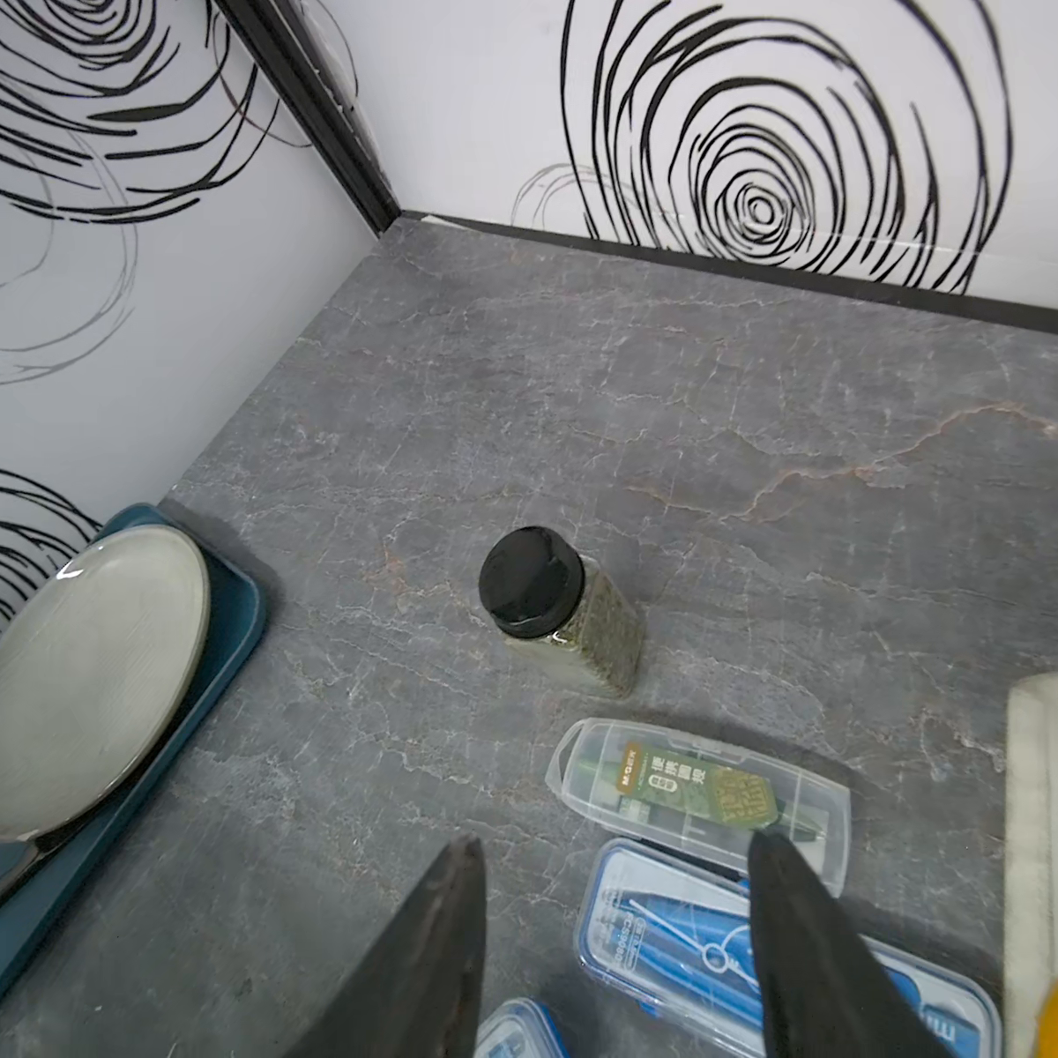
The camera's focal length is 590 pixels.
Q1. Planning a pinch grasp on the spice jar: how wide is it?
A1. Probably around 48 mm.

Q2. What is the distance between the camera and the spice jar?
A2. Roughly 232 mm from the viewpoint.

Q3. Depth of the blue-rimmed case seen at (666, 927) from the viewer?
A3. It's roughly 247 mm from the lens.

